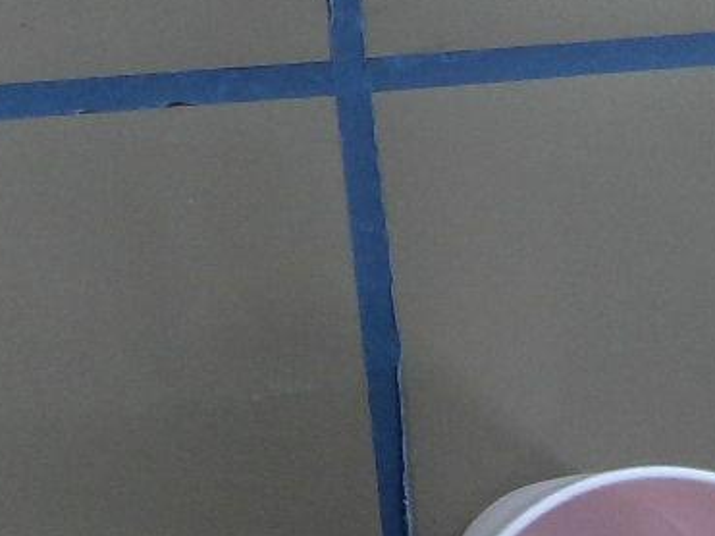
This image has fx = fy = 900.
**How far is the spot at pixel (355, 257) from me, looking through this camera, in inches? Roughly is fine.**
9

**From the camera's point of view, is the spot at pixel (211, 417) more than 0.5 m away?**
no

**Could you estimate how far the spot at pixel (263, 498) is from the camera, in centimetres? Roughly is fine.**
22

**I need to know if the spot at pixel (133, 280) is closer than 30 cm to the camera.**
yes

